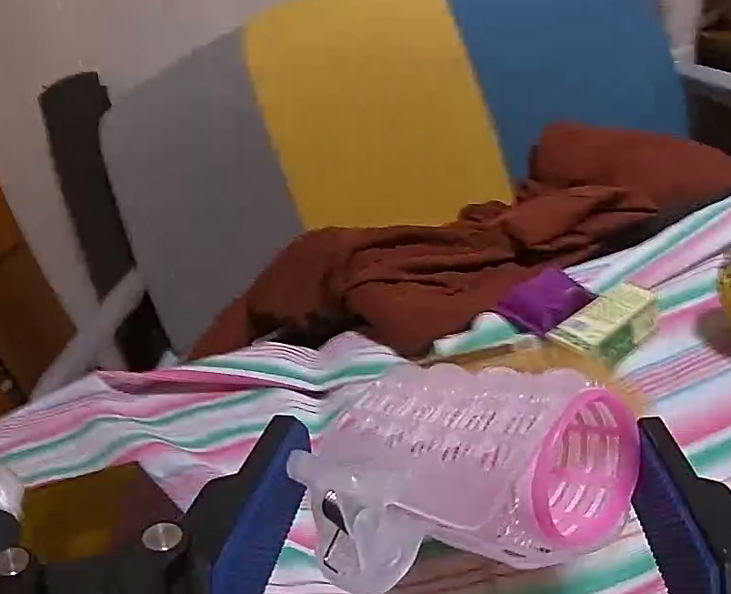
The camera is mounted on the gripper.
> Give the depth of the surface at (612, 493) relative to the camera. I need it in cm. No need to be exact. Leave out the unit.
10
> Give the depth of the surface at (357, 275) relative to the camera. I need it in cm. No need to be exact. Leave out the unit.
44
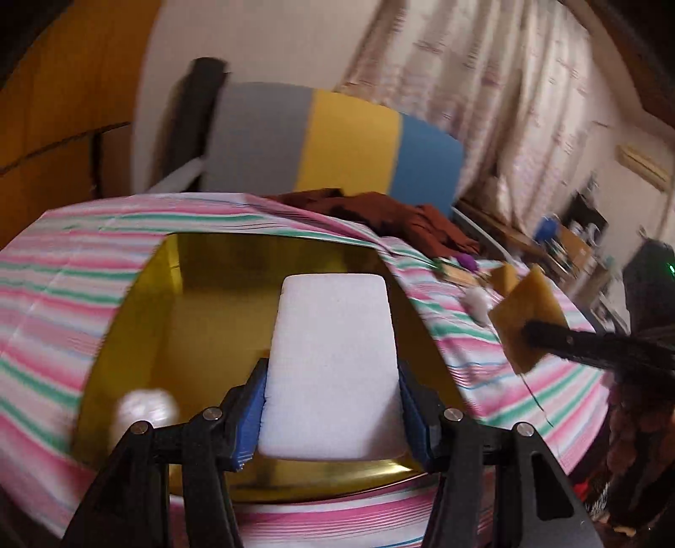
> Give the depth of the surface at (313, 336) relative to the camera. I need it in cm. No need to be exact. Leave out the unit.
12
> Give the depth of the surface at (324, 319) relative to the camera. I need it in cm. No need to be exact. Leave out the unit.
13
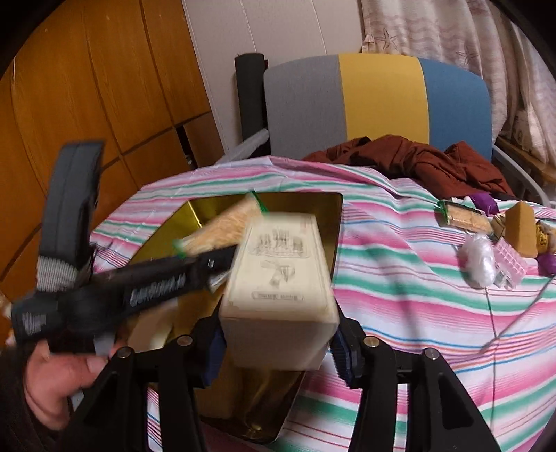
> Give the depth of the surface at (374, 363) relative to the camera. I need it in cm. No need to be exact. Leave out the unit.
6
> Give the depth of the surface at (156, 123) relative to the camera. I need it in cm. No need to be exact. Leave out the unit.
84
